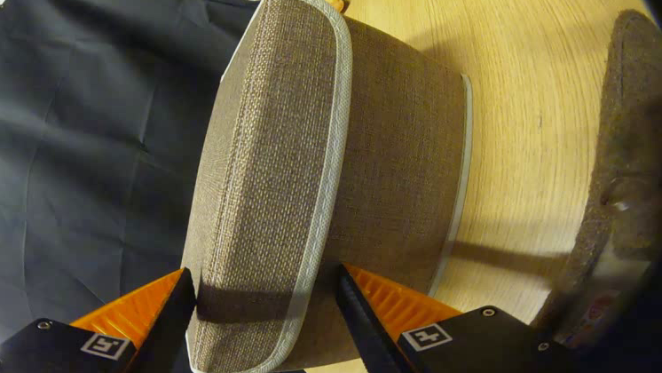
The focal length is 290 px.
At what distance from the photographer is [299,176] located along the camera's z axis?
12.2 centimetres

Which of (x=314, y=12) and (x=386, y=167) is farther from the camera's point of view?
(x=386, y=167)

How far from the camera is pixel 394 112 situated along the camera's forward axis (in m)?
0.16

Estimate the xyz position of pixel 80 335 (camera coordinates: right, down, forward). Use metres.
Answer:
(-0.075, 0.062, 0.056)

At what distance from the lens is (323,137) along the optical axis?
125 millimetres

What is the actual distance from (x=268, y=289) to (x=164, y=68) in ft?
3.14

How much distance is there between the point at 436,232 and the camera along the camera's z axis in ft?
0.66

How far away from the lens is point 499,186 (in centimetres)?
18.8

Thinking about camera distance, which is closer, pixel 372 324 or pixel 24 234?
pixel 372 324

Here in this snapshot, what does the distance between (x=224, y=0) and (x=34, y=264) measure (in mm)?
1256

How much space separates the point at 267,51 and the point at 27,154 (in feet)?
3.42

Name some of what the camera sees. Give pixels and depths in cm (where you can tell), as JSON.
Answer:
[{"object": "dark grey-brown shoe", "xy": [634, 149]}, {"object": "wooden table", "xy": [530, 44]}, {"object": "storage box", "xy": [395, 158], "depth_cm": 16.7}]

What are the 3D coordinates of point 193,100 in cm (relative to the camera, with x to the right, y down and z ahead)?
(-43.4, -31.4, 82.1)

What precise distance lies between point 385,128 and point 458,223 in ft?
0.37

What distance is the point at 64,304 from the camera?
0.61 meters

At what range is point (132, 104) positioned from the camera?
727mm

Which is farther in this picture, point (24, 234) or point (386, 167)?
point (24, 234)

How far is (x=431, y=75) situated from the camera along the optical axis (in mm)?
184
